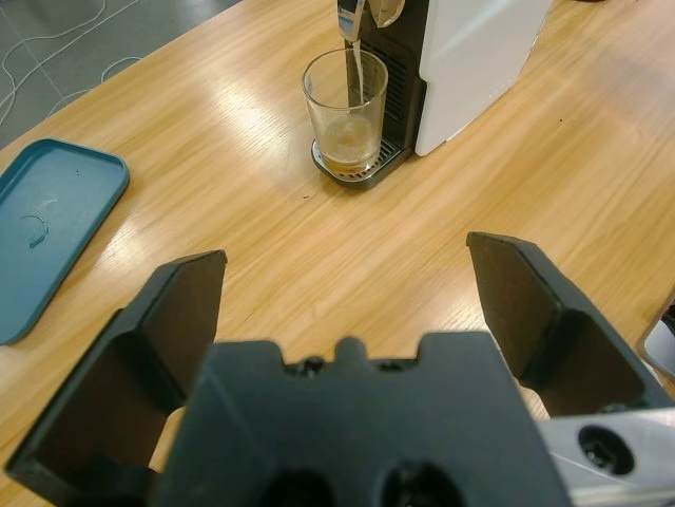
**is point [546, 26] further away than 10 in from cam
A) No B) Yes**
B)

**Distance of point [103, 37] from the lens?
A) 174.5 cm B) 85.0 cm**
A)

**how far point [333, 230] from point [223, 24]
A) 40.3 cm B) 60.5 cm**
A)

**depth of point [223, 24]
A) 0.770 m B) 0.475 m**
B)

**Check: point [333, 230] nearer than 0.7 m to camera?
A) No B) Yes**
B)

